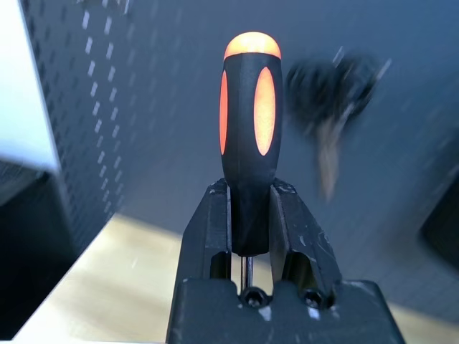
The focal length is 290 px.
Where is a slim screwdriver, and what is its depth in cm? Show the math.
Location: (247, 137)
Edge pixels: (222, 160), (277, 160)
Apparent size = 277 - 222 = 55 px
Actual size ≈ 2.2 cm
Distance from the camera = focal length * actual size / apparent size = 290 * 2.2 / 55 = 11.6 cm
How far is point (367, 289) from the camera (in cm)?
6.6
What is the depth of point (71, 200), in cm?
43.9
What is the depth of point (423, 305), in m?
0.387
